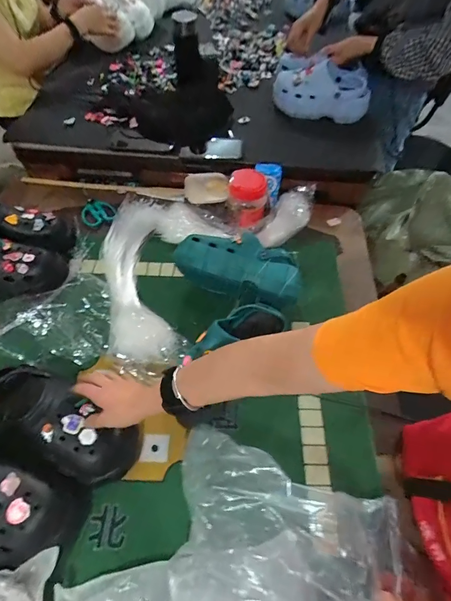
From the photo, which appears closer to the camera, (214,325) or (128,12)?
(214,325)

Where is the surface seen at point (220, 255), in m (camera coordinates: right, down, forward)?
(-0.011, -0.091, 0.674)

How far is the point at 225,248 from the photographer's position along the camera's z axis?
679 millimetres

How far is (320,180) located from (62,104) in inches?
30.69

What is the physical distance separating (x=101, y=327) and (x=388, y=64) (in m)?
0.99

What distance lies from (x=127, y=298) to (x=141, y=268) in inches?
4.13

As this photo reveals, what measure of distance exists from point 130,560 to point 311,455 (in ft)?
1.06

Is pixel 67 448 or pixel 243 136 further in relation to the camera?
pixel 243 136

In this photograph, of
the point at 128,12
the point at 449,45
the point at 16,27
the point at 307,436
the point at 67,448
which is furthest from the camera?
the point at 128,12

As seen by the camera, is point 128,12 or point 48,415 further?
point 128,12

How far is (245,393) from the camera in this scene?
372mm

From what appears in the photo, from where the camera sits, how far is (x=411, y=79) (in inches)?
35.75

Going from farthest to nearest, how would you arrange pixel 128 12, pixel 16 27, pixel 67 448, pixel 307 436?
pixel 128 12 > pixel 16 27 > pixel 307 436 > pixel 67 448

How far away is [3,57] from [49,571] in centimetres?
133.1

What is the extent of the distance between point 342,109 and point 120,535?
1.10 meters

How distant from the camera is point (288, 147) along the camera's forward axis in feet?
3.75

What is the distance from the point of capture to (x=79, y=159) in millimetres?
937

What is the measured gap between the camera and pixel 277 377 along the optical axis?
35.1 centimetres

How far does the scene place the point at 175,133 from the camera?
1070mm

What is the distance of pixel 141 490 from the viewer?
1.779 ft

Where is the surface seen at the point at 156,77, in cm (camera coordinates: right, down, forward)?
(-22.6, -72.6, 109.0)

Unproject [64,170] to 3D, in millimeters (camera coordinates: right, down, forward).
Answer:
(-464, -373, 962)

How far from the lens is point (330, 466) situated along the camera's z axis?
569 millimetres
